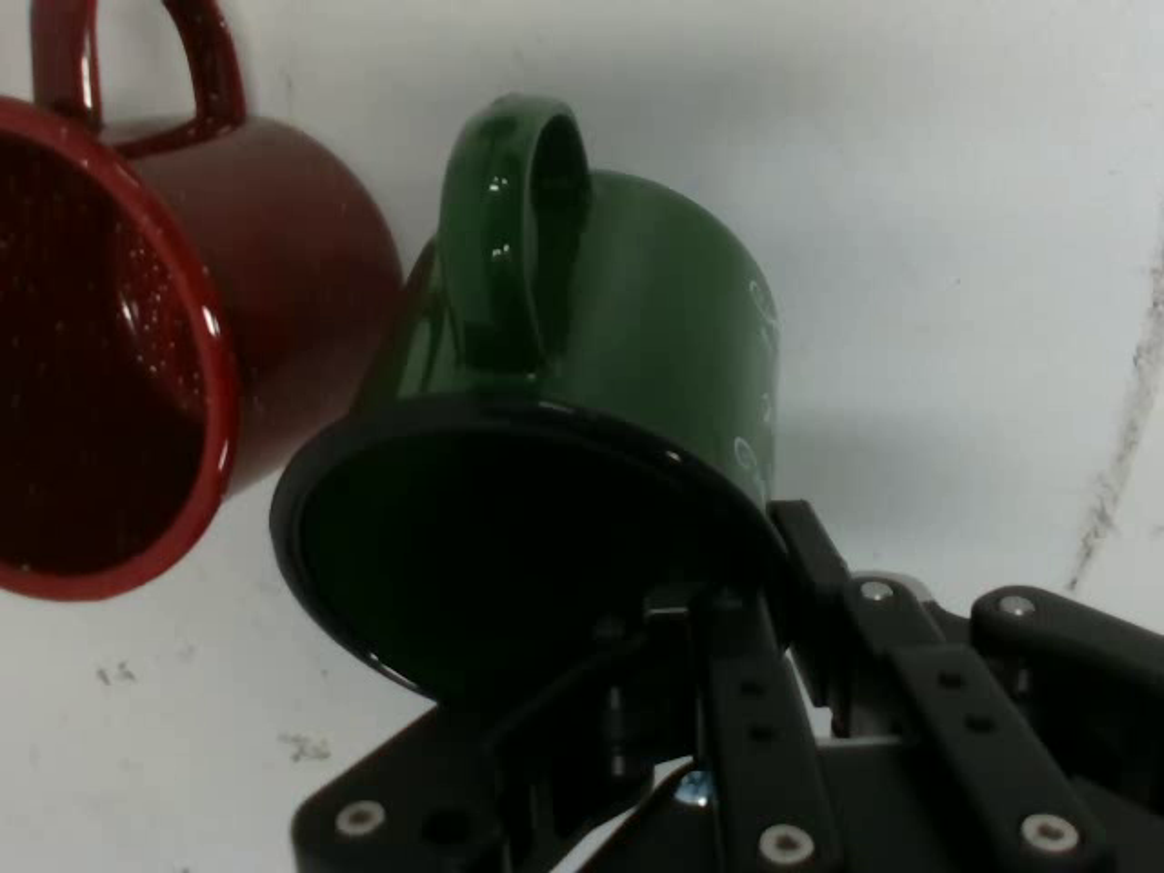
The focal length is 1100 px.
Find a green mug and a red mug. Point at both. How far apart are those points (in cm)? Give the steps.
Green mug: pixel (555, 462), depth: about 23.0 cm
Red mug: pixel (204, 290), depth: about 19.1 cm
Gap in the image plane: about 6.7 cm
Depth gap = 23.0 - 19.1 = 3.9 cm
Total distance = sqrt(gap in the image plane^2 + depth gap^2) = sqrt(6.7^2 + 3.9^2) = 7.8 cm
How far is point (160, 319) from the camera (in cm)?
29.2
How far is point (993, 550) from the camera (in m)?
0.253
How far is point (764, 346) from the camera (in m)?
0.207
